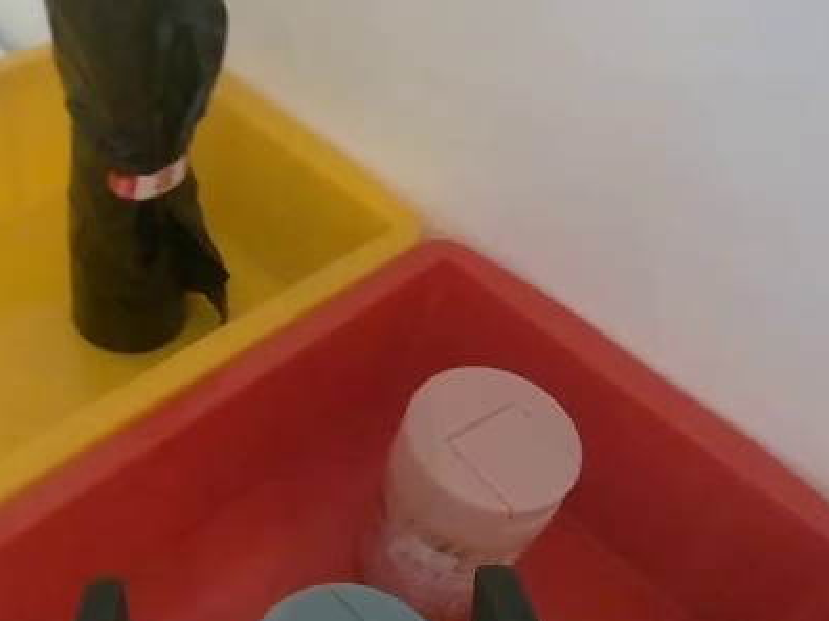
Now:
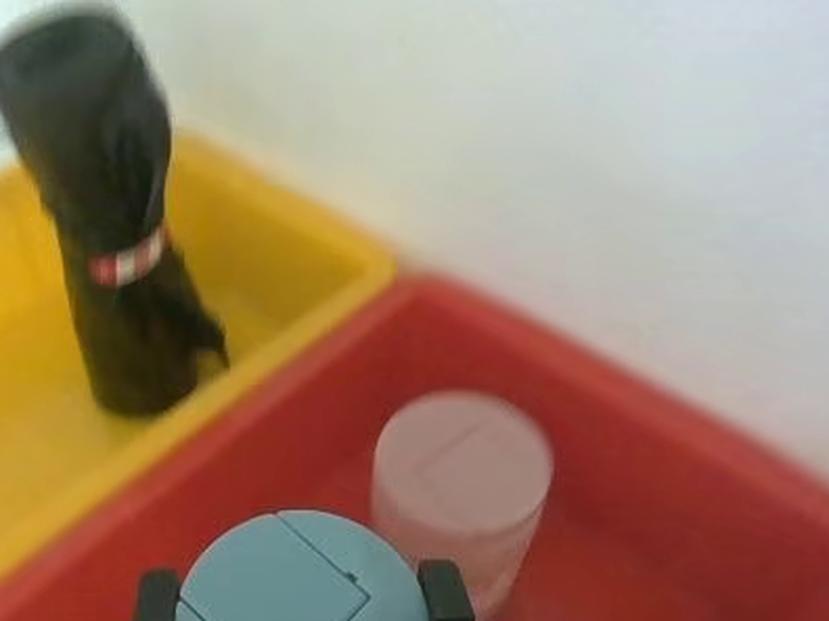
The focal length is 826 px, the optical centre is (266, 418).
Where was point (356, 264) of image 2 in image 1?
[380, 221]
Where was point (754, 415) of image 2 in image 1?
[768, 423]
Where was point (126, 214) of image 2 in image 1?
[161, 123]
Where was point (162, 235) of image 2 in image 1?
[187, 155]
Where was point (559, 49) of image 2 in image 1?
[652, 22]
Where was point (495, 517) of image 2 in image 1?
[526, 497]
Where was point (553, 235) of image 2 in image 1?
[597, 217]
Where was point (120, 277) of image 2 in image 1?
[140, 190]
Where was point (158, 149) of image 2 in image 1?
[208, 59]
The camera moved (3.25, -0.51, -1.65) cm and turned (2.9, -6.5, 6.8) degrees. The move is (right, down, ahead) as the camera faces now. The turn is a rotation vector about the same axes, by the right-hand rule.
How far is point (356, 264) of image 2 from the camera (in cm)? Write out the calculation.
Same point in image 1: (380, 221)
Lens distortion: small
Without the rotation = (380, 221) rotated by (-2.9, 6.5, -6.8) degrees = (453, 243)
Parallax in x = 453 − 356 = 97 px
Pixels from centre = 453 − 266 = 187 px
Depth = (focal length × move right − pixels from centre × move ahead) / parallax = (826 × 3.25 − 187 × (-1.65)) / 97 = (2684.5 − (-308.55)) / 97 = 2993.05 / 97 = 30.9 cm
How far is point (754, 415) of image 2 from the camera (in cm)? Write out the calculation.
Same point in image 1: (768, 423)
Lens distortion: small
Without the rotation = (768, 423) rotated by (-2.9, 6.5, -6.8) degrees = (905, 397)
Parallax in x = 905 − 754 = 151 px
Pixels from centre = 905 − 266 = 639 px
Depth = (focal length × move right − pixels from centre × move ahead) / parallax = (826 × 3.25 − 639 × (-1.65)) / 151 = (2684.5 − (-1054.35)) / 151 = 3738.85 / 151 = 24.8 cm
